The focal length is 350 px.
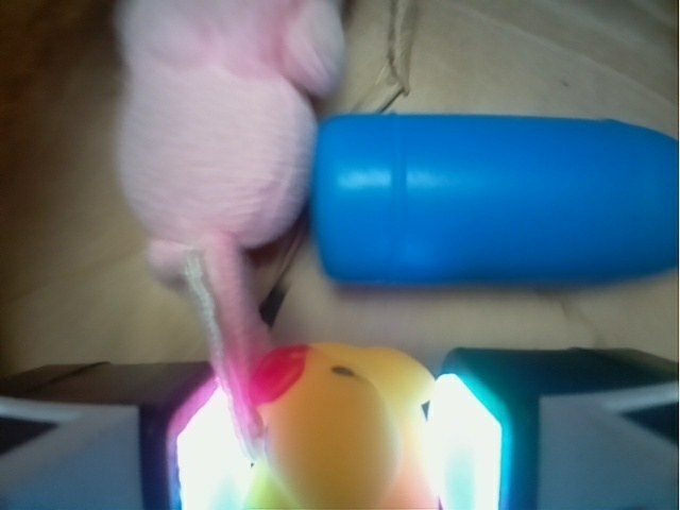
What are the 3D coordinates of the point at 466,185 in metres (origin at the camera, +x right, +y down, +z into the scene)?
(0.028, -0.014, 0.066)

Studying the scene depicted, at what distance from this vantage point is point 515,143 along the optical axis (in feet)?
0.220

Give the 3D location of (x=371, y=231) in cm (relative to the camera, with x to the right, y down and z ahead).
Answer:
(1.0, -0.6, 7.0)

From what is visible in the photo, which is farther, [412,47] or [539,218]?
[412,47]

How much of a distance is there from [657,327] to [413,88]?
3.36 inches

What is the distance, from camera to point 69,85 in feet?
0.328

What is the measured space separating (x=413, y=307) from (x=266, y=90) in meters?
0.059

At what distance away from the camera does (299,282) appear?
8.8cm

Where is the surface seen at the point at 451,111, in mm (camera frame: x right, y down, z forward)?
(33, -38, 88)

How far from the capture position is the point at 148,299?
0.092 m

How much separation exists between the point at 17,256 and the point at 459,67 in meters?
0.136

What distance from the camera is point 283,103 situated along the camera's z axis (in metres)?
0.070

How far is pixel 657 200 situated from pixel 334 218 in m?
0.064

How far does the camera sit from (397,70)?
0.091m

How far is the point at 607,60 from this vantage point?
8.2cm

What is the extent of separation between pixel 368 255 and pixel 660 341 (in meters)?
0.077

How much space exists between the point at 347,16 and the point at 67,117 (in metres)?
0.088

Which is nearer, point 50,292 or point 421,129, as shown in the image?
point 421,129

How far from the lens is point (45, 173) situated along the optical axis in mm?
99

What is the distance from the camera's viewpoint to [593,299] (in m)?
0.080
